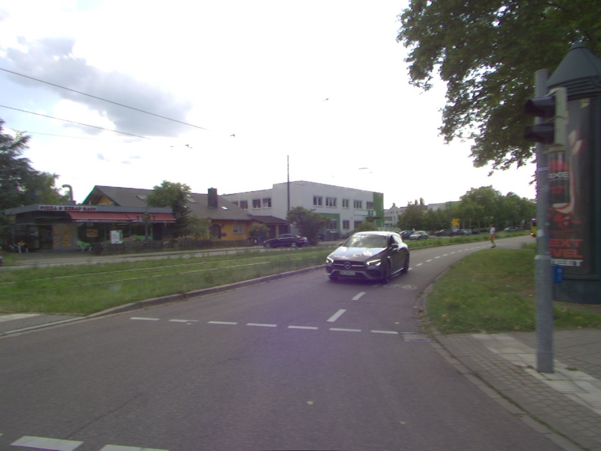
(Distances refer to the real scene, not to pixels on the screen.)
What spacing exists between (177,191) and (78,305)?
3376 cm

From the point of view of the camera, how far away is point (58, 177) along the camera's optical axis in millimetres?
66137

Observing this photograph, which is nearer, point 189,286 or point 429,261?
point 189,286

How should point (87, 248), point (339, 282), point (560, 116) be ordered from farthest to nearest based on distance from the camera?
point (87, 248)
point (339, 282)
point (560, 116)

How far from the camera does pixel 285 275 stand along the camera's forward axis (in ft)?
39.1

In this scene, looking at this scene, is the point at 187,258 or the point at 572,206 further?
the point at 187,258

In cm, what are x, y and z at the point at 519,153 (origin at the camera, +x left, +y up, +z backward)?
(-1325, 419, -2238)

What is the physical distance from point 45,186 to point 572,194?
63.1 metres

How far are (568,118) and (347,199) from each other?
65.8m

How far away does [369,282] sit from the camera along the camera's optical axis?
36.0ft

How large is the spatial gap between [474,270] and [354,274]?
4.89 meters

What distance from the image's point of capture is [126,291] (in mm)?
9100

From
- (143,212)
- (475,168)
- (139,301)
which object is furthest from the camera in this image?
(143,212)

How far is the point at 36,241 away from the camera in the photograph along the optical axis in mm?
32895

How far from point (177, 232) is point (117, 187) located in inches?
527

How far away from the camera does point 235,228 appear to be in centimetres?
5162

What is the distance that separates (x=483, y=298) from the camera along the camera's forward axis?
25.7ft

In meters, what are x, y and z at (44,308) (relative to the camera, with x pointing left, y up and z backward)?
(4.88, -1.52, -6.99)

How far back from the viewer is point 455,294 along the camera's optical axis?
25.7 ft

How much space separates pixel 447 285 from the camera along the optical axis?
9496 mm

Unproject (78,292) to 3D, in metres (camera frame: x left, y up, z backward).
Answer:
(5.41, -1.57, -8.97)

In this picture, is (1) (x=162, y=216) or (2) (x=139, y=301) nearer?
(2) (x=139, y=301)

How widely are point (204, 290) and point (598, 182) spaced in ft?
28.2
